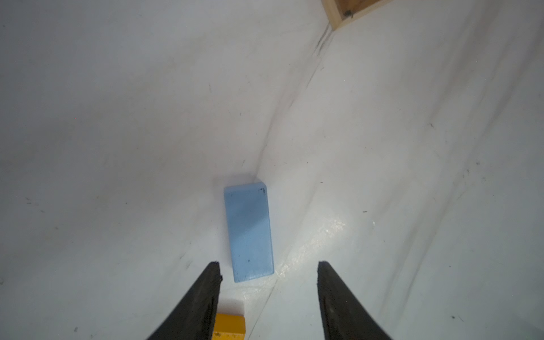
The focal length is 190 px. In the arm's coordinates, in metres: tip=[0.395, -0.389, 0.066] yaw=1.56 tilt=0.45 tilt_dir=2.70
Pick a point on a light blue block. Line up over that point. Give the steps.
Light blue block: pixel (249, 233)
Spot straight below the gripper: (259, 241)
Gap right in the picture ≈ -0.007 m
Gap up in the picture ≈ 0.006 m
Picture right, in the arm's axes = (cos(yaw), sin(yaw)) = (cos(1.56), sin(1.56)) = (0.011, 1.000)
Picture up, in the arm's axes = (-sin(yaw), cos(yaw)) = (-1.000, 0.011)
Move = gap right * picture right + gap up * picture up = -0.007 * (0.011, 1.000) + 0.006 * (-1.000, 0.011) = (-0.006, -0.007) m
Target = tip + move = (0.395, -0.389) + (-0.006, -0.007) = (0.389, -0.396) m
Length of the move = sqrt((-0.006)^2 + (-0.007)^2) = 0.009 m
Lined up before the move (within 0.02 m)? 0.009 < 0.02, so yes
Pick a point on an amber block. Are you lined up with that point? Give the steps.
Amber block: pixel (229, 326)
Spot straight below the gripper: (259, 241)
Gap right in the picture ≈ -0.021 m
Gap up in the picture ≈ -0.060 m
Picture right, in the arm's axes = (cos(yaw), sin(yaw)) = (cos(1.56), sin(1.56)) = (0.011, 1.000)
Picture up, in the arm's axes = (-sin(yaw), cos(yaw)) = (-1.000, 0.011)
Move = gap right * picture right + gap up * picture up = -0.021 * (0.011, 1.000) + (-0.060) * (-1.000, 0.011) = (0.060, -0.022) m
Target = tip + move = (0.395, -0.389) + (0.060, -0.022) = (0.455, -0.411) m
Length of the move = sqrt(0.060^2 + (-0.022)^2) = 0.064 m
Lined up (within 0.02 m)? 0.064 >= 0.02, so no
